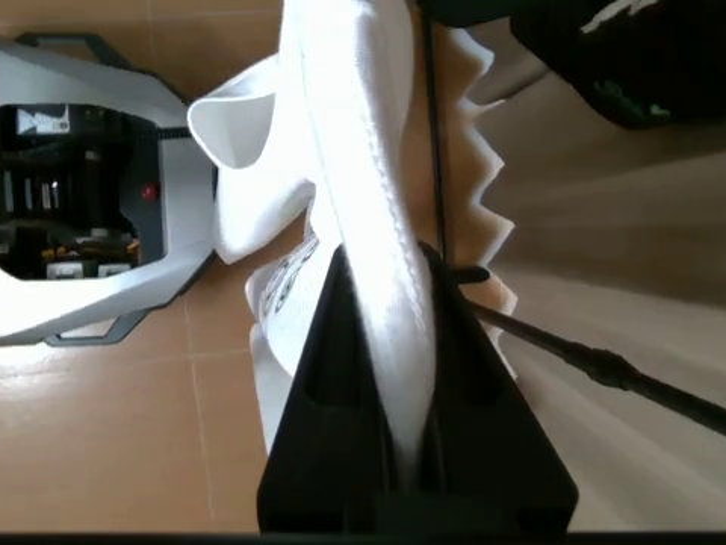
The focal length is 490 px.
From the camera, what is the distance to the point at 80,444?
1.210 m

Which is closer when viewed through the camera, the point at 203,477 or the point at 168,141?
the point at 168,141

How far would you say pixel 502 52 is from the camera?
109.9 cm

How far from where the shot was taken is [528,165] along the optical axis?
1087 millimetres

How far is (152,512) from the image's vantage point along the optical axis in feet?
4.189

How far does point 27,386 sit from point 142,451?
1.072ft

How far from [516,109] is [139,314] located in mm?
928

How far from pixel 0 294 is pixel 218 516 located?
810 millimetres

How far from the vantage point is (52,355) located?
1.167m

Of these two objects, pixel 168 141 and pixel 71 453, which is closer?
pixel 168 141

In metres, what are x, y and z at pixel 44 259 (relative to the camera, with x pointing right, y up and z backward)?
(-0.644, 0.026, -0.952)

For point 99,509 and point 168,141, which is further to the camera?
point 99,509

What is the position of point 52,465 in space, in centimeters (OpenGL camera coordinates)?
(-79.9, -49.6, -120.5)

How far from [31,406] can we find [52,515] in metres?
0.307

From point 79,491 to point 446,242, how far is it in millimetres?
1159

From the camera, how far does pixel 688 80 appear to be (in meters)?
0.504

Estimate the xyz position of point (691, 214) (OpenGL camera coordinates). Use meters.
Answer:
(0.416, 0.074, -0.617)

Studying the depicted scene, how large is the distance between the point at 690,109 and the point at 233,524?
4.490ft

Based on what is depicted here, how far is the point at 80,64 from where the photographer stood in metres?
0.855

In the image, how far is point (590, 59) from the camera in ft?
1.865

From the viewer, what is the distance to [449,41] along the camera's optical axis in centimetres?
118.5
